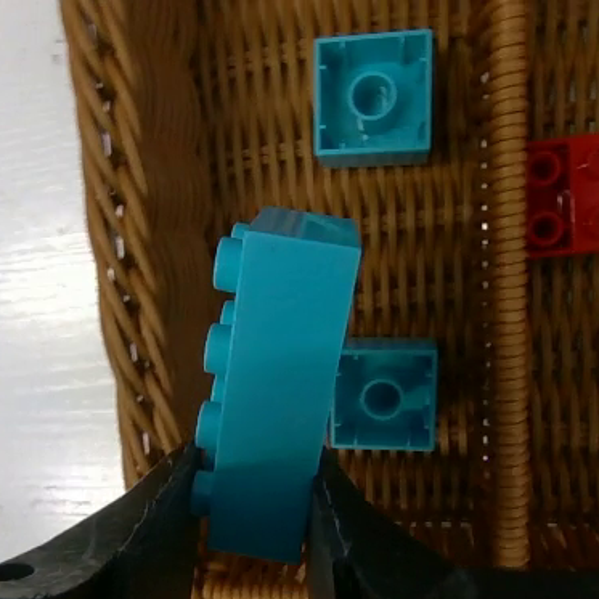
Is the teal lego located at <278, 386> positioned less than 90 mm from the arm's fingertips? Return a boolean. true
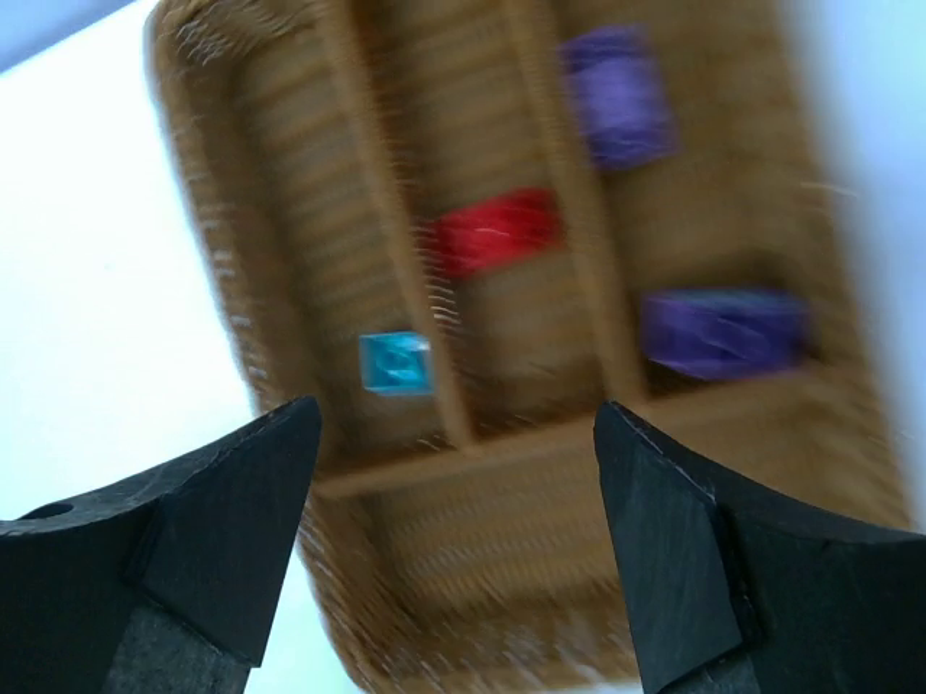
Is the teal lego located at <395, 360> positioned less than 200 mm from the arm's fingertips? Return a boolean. true
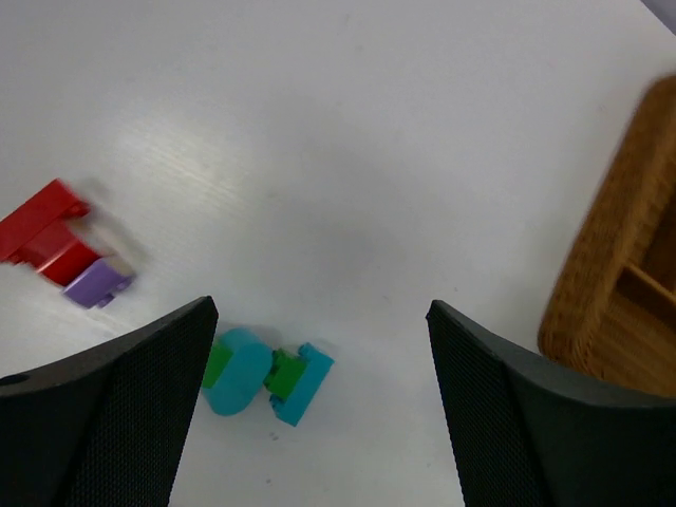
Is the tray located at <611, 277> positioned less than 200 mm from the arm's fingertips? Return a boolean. false
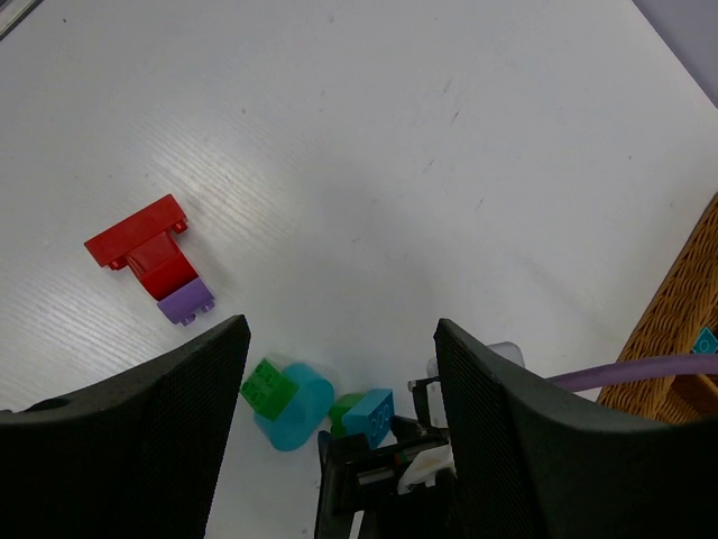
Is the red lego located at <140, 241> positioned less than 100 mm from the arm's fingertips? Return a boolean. false
